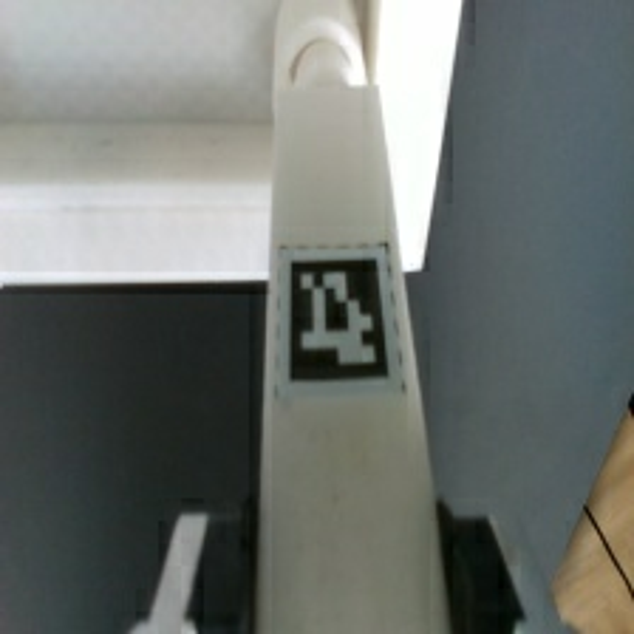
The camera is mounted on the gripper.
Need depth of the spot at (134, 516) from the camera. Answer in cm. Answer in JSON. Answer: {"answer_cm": 29.4}
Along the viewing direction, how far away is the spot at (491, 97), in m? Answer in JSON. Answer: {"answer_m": 0.197}
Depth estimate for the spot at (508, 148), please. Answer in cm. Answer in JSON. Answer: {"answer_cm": 20.8}
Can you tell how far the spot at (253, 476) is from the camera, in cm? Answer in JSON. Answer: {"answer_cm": 28.5}
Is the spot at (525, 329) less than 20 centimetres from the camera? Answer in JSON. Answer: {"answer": false}
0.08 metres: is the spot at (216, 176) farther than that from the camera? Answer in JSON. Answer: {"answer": true}
